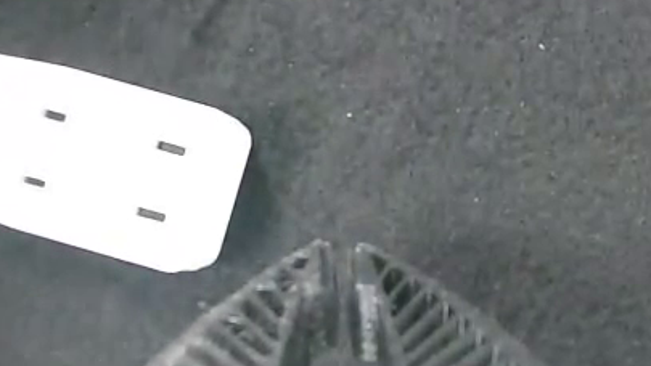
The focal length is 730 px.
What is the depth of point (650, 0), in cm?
15.6
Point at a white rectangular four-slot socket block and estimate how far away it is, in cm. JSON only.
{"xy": [90, 162], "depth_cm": 13.0}
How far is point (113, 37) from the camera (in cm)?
15.0
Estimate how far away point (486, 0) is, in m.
0.154
